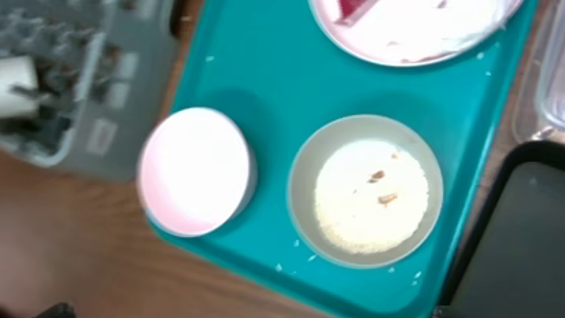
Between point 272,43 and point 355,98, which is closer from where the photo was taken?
point 355,98

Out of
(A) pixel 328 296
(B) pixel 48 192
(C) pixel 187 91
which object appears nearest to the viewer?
(A) pixel 328 296

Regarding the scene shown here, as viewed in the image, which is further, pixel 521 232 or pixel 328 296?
pixel 328 296

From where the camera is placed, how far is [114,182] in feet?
1.662

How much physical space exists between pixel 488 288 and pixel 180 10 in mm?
415

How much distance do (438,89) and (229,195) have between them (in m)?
0.208

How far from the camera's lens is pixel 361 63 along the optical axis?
419mm

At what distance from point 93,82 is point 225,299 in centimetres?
24.7

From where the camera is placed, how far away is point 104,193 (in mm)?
509

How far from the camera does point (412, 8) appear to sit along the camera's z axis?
0.403 metres

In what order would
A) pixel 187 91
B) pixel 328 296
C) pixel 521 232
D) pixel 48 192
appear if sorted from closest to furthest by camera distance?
pixel 521 232
pixel 328 296
pixel 187 91
pixel 48 192

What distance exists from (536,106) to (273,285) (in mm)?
263

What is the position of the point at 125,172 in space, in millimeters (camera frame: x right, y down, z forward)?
(-175, 14, 483)

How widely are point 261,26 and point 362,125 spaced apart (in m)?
0.163

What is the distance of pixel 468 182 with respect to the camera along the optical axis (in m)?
0.365

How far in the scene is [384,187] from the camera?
1.260 ft

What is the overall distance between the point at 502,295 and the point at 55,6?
1.902 ft

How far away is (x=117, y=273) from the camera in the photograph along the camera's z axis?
1.600 feet

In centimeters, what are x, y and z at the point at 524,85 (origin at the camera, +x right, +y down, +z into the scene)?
(19.1, -5.8, 36.5)

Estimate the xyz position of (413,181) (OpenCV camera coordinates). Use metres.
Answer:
(0.108, 0.019, 0.377)

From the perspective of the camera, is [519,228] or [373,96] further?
[373,96]

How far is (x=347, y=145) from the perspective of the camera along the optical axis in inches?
15.70

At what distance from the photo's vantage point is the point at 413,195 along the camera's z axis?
374mm
